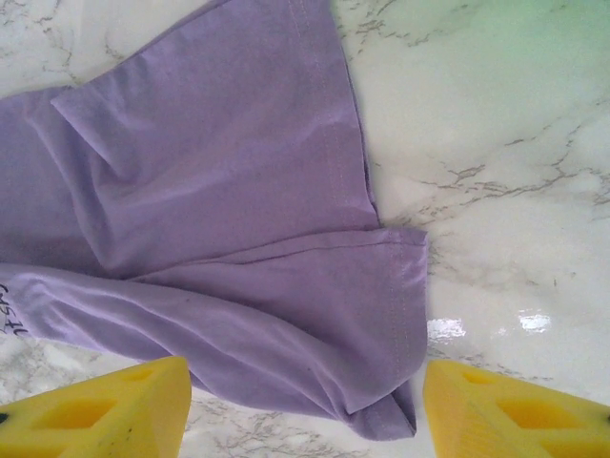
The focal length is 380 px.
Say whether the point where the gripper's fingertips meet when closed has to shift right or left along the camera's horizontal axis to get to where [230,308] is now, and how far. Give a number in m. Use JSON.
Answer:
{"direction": "left", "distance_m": 0.050}

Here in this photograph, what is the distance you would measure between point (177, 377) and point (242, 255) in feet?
0.531

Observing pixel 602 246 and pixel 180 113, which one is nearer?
pixel 602 246

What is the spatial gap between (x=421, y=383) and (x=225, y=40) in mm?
240

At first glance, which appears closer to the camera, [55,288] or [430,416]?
[430,416]

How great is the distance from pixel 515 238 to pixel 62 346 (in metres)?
0.350

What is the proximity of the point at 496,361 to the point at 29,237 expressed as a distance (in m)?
0.348

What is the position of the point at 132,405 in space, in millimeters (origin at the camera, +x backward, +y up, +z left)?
(-67, -31, 31)

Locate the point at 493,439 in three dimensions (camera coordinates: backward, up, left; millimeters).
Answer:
(-61, -34, -31)

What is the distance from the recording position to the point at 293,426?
0.267 meters

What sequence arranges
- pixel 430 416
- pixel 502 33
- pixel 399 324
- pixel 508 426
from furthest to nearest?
pixel 399 324 → pixel 502 33 → pixel 430 416 → pixel 508 426

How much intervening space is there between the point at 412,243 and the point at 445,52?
0.102 metres

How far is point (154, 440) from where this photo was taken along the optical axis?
75 millimetres

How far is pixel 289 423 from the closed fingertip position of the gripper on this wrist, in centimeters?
20.2

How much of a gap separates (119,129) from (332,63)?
14.9 centimetres

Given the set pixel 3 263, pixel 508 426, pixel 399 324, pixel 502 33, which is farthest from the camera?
pixel 3 263

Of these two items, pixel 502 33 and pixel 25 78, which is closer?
pixel 502 33

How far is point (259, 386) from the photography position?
264mm

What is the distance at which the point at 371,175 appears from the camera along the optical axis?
215 millimetres

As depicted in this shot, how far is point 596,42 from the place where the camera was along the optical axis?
0.173 m

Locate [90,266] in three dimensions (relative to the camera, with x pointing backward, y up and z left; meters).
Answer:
(-0.281, -0.026, 0.162)

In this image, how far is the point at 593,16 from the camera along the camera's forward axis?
0.563 feet

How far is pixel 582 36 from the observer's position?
0.174 meters

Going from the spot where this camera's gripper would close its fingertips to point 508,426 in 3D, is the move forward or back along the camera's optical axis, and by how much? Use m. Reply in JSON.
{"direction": "back", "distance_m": 0.032}

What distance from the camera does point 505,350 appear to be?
0.707 ft

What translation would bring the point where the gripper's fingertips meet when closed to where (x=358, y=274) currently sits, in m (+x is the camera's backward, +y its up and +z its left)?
(-0.135, 0.010, -0.032)

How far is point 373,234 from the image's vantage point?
219mm
